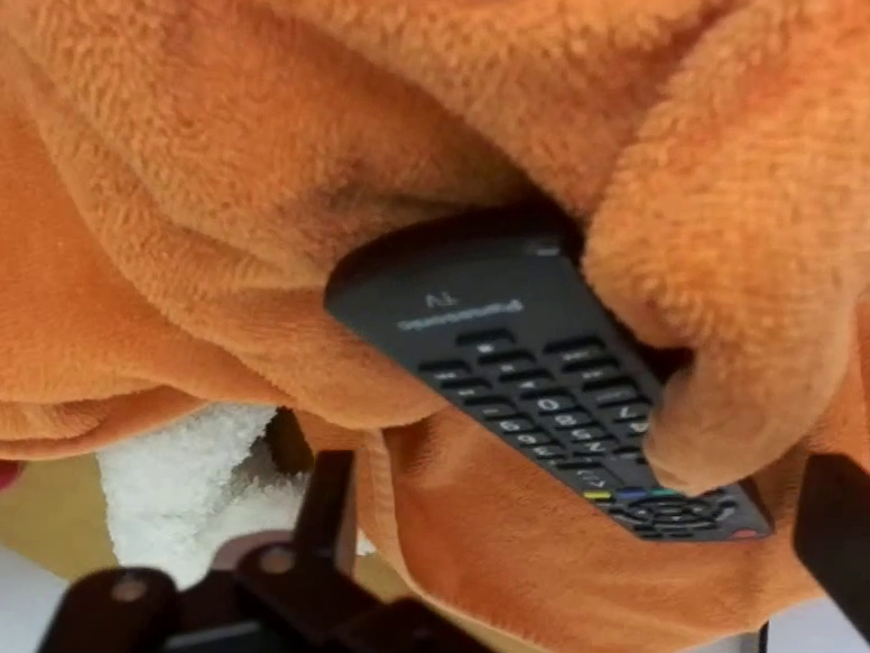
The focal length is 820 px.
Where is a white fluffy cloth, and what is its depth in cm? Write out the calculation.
Location: (183, 488)
Opposite edges: (109, 532), (273, 466)
Span in the image = √((273 - 109)² + (532 - 466)²) = 177 px
True span ≈ 6.5 cm
Distance = focal length · true span / span in the image = 820 · 6.5 / 177 = 30.1 cm
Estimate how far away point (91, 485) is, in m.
0.432
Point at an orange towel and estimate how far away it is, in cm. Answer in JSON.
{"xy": [142, 196], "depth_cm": 15.8}
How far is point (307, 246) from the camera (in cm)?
15.6
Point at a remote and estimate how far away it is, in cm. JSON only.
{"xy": [520, 369], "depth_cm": 16.9}
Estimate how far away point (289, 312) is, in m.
0.179
